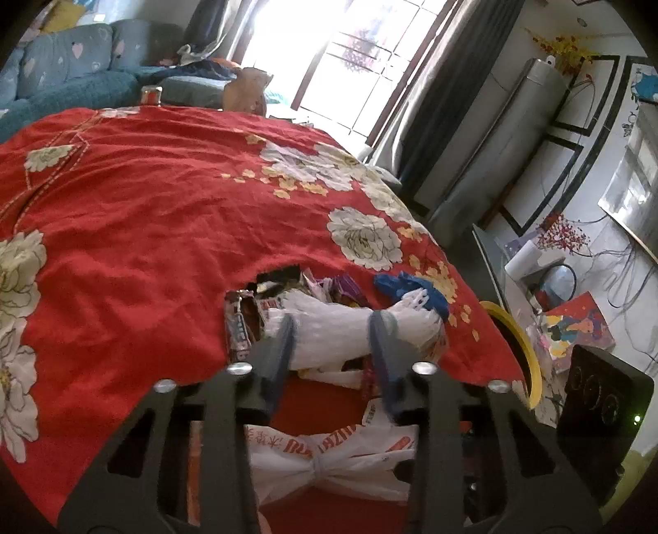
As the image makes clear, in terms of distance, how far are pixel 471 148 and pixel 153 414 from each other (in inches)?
86.68

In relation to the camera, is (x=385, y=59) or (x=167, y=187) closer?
(x=167, y=187)

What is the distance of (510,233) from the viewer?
143.2 cm

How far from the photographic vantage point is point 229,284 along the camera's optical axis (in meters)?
0.189

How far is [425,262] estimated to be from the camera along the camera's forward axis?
0.342 meters

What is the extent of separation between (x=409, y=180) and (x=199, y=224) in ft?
6.567

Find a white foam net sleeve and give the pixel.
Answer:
[332, 329]

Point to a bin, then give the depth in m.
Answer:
(522,353), 0.456 m

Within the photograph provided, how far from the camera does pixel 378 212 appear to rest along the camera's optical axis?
0.381 meters

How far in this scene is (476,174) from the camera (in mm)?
1537

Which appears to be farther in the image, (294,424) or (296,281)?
(296,281)

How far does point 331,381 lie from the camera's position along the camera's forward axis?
0.529 feet

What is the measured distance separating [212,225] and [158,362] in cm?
13.9

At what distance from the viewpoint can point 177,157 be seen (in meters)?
0.279

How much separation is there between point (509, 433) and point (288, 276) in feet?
0.568

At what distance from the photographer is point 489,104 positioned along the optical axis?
1.420 meters

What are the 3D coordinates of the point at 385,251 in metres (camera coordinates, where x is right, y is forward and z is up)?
(0.074, 0.323, 0.014)

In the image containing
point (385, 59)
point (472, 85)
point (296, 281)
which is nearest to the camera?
point (296, 281)

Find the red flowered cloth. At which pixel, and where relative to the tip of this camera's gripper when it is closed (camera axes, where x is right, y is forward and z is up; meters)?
(143, 197), offset (-0.187, 0.070, 0.100)

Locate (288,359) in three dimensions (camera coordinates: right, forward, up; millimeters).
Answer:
(-16, 92, -38)
